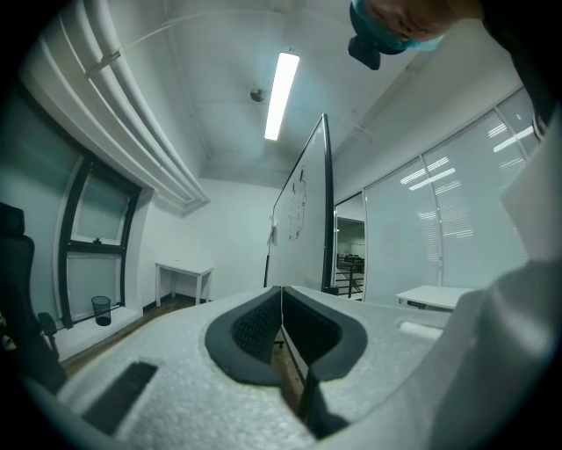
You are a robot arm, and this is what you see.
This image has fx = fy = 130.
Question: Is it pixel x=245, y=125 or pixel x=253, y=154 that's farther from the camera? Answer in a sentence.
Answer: My answer is pixel x=253, y=154.

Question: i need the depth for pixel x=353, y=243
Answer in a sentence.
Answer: Its depth is about 9.9ft.

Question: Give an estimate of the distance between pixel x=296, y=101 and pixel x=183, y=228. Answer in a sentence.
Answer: It's about 10.1ft.

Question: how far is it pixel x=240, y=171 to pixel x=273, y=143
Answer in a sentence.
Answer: It comes to 3.2ft.

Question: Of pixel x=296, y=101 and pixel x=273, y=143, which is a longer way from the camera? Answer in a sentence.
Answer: Pixel x=273, y=143 is more distant.

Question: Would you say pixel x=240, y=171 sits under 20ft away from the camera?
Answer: yes

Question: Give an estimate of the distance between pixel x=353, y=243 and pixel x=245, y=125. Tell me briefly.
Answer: Roughly 11.5ft in a straight line.

